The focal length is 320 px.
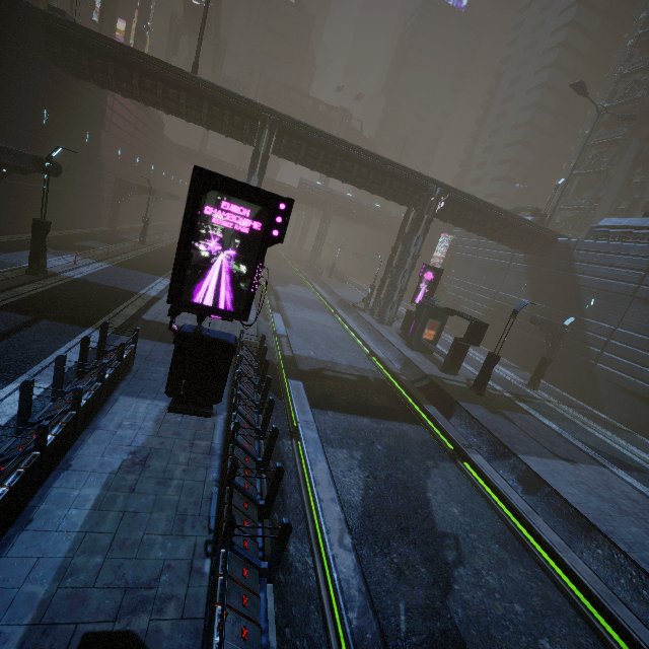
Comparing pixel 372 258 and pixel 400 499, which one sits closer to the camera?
pixel 400 499

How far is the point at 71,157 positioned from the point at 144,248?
301 inches

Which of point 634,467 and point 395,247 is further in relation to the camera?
point 395,247

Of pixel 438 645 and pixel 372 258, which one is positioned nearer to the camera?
pixel 438 645

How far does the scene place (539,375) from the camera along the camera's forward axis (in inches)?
899

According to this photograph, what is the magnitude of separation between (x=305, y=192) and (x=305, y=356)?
148 ft

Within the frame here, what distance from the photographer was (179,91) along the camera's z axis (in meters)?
20.4

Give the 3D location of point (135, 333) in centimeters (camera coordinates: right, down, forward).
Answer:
(-562, 26, 964)

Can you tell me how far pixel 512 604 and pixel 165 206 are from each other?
59.9m

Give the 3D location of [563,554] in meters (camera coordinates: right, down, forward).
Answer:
(6.35, 6.10, 8.62)

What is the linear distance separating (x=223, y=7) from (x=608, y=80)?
2876 inches

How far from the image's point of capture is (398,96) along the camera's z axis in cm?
7794

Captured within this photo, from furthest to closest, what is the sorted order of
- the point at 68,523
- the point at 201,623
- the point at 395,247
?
the point at 395,247 > the point at 68,523 > the point at 201,623

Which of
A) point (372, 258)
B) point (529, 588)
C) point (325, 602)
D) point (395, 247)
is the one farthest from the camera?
point (372, 258)

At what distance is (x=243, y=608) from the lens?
4.36m

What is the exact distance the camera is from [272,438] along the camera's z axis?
23.6ft

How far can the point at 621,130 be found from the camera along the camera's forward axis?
37938mm

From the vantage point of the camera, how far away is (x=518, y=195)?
193 ft

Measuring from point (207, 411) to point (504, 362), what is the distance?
1140 inches

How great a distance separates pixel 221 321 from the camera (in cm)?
1644

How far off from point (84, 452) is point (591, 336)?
31109 mm

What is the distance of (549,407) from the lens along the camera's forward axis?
2036cm

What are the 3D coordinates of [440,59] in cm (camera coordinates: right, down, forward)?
(2773, -6333, 7750)
